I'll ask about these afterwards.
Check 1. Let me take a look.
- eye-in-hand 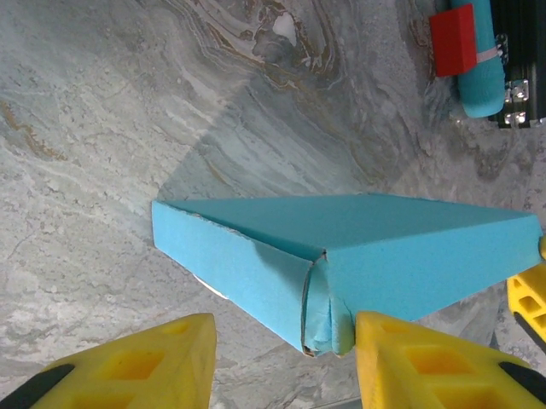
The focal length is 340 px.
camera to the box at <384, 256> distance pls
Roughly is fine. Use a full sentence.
Along the camera's viewing axis, the box at <384, 256> is 11 centimeters out.

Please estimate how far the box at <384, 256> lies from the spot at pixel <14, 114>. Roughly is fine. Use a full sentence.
The 3D distance between the box at <384, 256> and the spot at pixel <14, 114> comes to 17 centimeters.

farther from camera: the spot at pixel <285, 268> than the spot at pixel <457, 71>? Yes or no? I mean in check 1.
no

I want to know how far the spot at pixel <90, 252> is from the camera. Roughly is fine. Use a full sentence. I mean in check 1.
The image puts the spot at pixel <90, 252> at a depth of 17 centimeters.

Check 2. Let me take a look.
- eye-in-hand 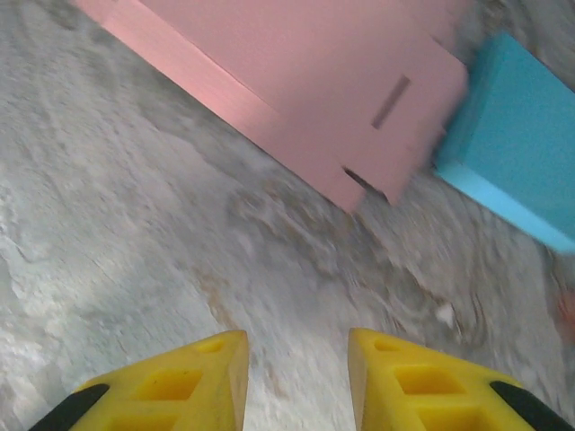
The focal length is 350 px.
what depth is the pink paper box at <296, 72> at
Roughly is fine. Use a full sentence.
From where the picture was taken, the pink paper box at <296, 72> is about 26 centimeters away.

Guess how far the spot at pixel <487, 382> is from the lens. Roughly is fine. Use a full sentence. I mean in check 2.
From the lens, the spot at pixel <487, 382> is about 6 centimeters away.

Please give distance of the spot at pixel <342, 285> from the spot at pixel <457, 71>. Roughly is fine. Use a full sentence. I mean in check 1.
In the real scene, the spot at pixel <342, 285> and the spot at pixel <457, 71> are separated by 33 centimeters, point to point.

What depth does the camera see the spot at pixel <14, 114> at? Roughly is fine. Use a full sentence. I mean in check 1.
The camera is separated from the spot at pixel <14, 114> by 15 centimeters.

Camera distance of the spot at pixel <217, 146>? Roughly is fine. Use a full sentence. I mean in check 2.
The spot at pixel <217, 146> is at a depth of 25 centimeters.

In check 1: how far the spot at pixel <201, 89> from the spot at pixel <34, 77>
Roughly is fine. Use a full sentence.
The actual distance between the spot at pixel <201, 89> and the spot at pixel <34, 77> is close to 8 centimeters.

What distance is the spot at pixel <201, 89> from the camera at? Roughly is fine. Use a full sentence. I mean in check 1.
Seen from the camera, the spot at pixel <201, 89> lies at a depth of 20 centimeters.

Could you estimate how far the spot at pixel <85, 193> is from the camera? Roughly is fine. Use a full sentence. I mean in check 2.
The estimated depth of the spot at pixel <85, 193> from the camera is 22 centimeters.

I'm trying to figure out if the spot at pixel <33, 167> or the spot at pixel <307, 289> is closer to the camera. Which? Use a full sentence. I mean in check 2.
Comparing the spot at pixel <33, 167> and the spot at pixel <307, 289>, the smaller distance from the camera belongs to the spot at pixel <33, 167>.

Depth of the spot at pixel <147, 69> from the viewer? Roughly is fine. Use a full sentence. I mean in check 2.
From the lens, the spot at pixel <147, 69> is about 24 centimeters away.

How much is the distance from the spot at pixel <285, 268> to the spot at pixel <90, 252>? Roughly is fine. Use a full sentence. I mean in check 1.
Measured in 3D, the distance from the spot at pixel <285, 268> to the spot at pixel <90, 252> is 13 centimeters.

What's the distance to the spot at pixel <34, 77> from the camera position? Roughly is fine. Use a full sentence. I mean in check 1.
From the lens, the spot at pixel <34, 77> is about 15 centimeters away.

